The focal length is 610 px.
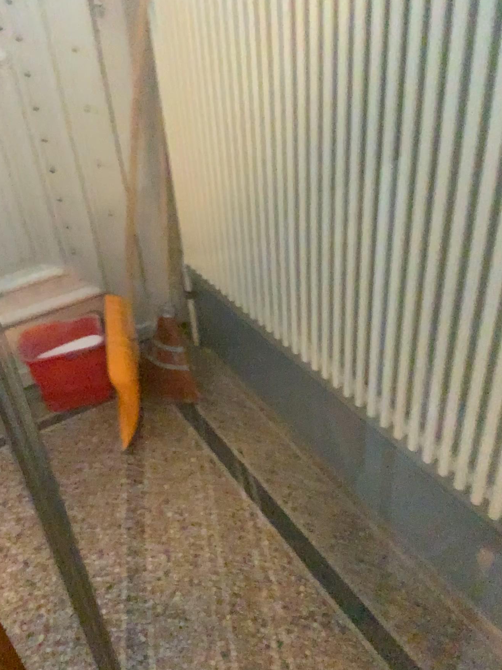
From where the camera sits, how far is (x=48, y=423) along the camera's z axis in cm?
227

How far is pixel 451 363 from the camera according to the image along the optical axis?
32.4 inches

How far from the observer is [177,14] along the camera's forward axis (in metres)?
1.66

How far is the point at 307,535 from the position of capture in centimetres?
176

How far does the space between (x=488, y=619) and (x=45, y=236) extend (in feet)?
5.98

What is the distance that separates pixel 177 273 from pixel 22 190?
667 millimetres

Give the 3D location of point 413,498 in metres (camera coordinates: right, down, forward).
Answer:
(0.25, 0.25, 0.97)

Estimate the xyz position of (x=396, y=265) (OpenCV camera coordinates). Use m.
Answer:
(0.23, -0.11, 0.97)

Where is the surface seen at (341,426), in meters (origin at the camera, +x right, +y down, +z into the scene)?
(0.26, 0.26, 1.74)

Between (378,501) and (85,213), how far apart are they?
156 cm

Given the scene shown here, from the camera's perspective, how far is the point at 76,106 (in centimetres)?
205

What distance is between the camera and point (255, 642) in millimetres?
1513

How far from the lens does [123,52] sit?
2038 millimetres

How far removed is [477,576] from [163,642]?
839 mm

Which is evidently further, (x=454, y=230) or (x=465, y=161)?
(x=465, y=161)

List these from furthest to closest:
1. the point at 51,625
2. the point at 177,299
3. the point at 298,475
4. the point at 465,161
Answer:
the point at 177,299, the point at 298,475, the point at 51,625, the point at 465,161

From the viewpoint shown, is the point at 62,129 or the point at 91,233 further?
the point at 91,233

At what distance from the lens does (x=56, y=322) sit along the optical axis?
2197 millimetres

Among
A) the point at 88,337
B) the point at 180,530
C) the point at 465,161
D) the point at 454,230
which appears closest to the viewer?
the point at 454,230

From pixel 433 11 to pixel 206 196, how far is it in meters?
1.05

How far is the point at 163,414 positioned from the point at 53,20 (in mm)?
1359

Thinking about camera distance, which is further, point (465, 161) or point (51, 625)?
point (51, 625)

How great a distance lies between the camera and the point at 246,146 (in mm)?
1497
